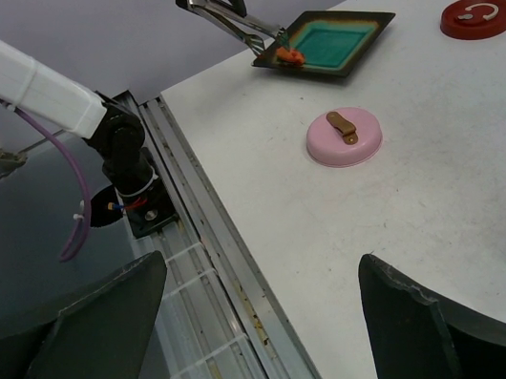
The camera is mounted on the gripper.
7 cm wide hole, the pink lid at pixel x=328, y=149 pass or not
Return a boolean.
false
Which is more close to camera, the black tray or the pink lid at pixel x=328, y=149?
The pink lid is closer.
